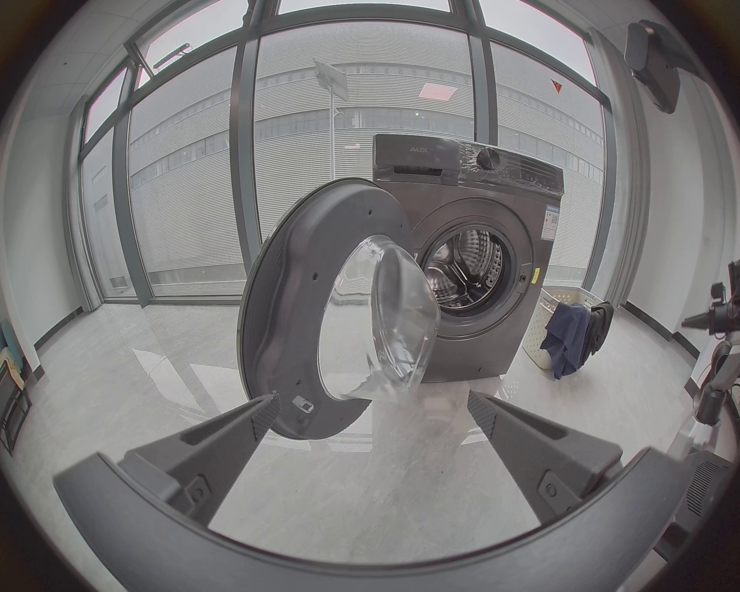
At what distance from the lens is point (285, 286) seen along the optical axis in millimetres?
183

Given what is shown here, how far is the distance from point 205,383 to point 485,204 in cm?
124.9

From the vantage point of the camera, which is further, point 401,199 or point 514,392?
point 514,392

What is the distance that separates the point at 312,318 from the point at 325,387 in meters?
0.111

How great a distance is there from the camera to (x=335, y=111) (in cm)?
91.4

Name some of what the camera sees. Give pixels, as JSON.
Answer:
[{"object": "clothes", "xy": [566, 338]}]

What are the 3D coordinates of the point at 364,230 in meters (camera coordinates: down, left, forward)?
(-0.088, 0.007, 0.262)

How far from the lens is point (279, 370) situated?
0.187 meters

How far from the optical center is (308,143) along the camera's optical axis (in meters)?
0.998

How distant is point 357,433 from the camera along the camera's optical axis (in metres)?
0.577

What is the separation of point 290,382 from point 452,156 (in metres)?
0.564

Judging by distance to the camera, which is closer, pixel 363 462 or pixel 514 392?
pixel 363 462

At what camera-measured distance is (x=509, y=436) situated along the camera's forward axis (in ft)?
0.197

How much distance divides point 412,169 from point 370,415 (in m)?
0.764

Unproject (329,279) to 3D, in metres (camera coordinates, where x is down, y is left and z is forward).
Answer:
(-0.018, 0.044, 0.221)

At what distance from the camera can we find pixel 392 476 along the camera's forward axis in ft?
1.462

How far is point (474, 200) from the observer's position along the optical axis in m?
0.461

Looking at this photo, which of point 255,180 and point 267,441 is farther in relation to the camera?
point 255,180
